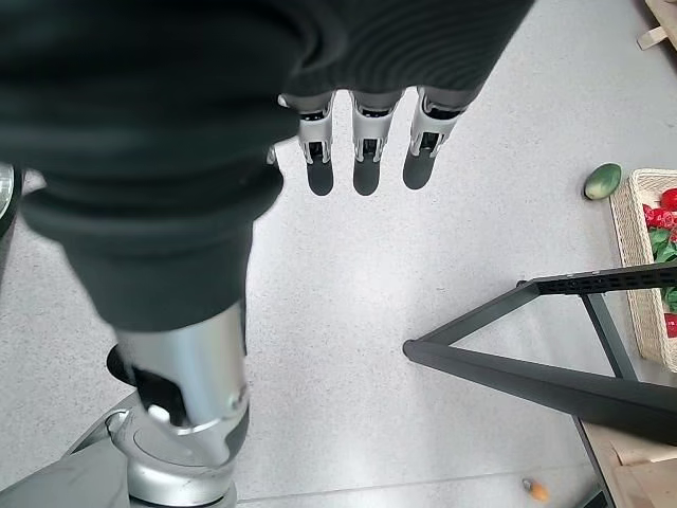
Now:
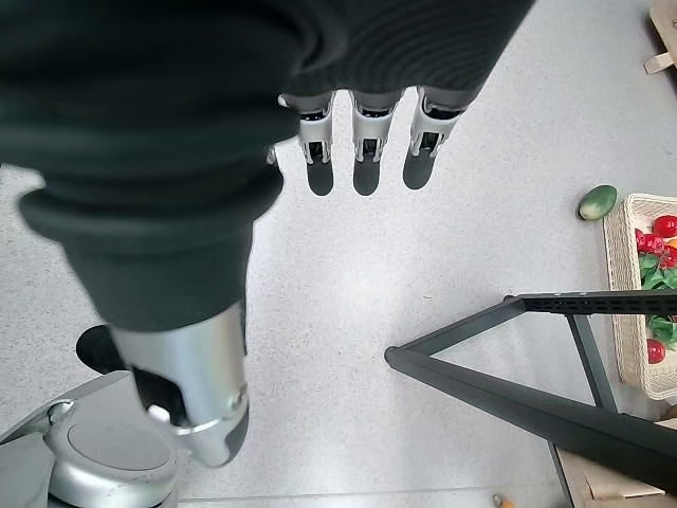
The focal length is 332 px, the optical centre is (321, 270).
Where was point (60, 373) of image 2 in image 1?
[93, 388]
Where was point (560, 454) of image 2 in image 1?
[585, 427]
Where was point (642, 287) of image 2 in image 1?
[655, 261]
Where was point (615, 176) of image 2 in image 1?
[618, 153]
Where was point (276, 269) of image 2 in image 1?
[290, 272]
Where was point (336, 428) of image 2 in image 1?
[362, 423]
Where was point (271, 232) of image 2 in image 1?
[282, 237]
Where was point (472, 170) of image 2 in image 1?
[474, 160]
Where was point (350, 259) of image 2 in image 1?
[361, 257]
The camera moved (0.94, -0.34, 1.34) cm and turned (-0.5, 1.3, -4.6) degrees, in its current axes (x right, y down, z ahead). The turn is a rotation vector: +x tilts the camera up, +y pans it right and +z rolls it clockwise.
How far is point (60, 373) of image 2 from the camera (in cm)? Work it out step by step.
Same point in image 1: (93, 388)
Lens distortion: small
Without the rotation = (93, 388) rotated by (0.5, -1.3, 4.6) degrees = (74, 367)
Shift in x = 74 − 60 = 14 px
Pixels from centre = 74 − 321 = -247 px
Depth = (focal length × move right − pixels from centre × move ahead) ÷ shift = (332 × 0.94 − (-247) × 1.34) ÷ 14 = (312.08 − (-330.98)) ÷ 14 = 643.06 ÷ 14 = 45.9 cm
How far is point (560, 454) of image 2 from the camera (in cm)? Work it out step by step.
Same point in image 1: (585, 427)
Lens distortion: small
Without the rotation = (585, 427) rotated by (0.5, -1.3, 4.6) degrees = (559, 441)
Shift in y = 441 − 454 = -13 px
Pixels from centre = 441 − 270 = 171 px
Depth = (focal length × move down − pixels from centre × move ahead) ÷ shift = (332 × (-0.34) − 171 × 1.34) ÷ (-13) = (-112.88 − 229.14) ÷ (-13) = -342.02 ÷ (-13) = 26.3 cm
